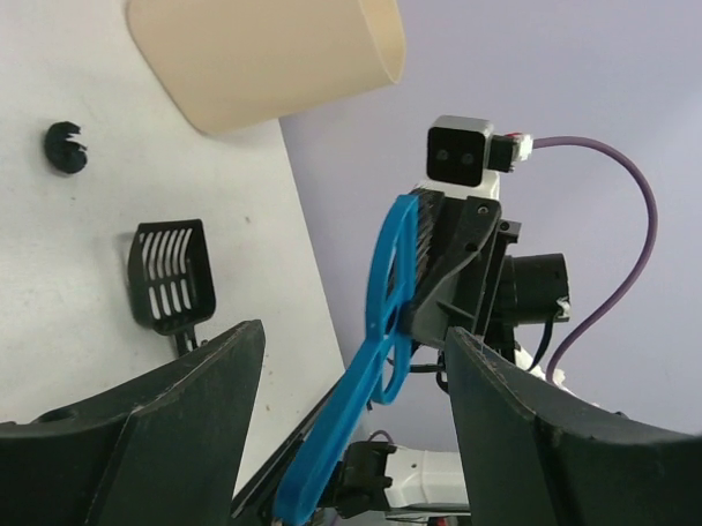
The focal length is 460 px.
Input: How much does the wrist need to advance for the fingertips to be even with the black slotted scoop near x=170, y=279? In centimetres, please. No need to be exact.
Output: Around 23 centimetres
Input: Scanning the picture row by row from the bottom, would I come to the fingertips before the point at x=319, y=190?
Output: Yes
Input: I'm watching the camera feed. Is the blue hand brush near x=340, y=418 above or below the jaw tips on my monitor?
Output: Below
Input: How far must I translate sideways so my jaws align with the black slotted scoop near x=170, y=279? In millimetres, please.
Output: 214 millimetres to the left
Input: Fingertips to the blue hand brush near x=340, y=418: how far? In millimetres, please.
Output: Around 31 millimetres
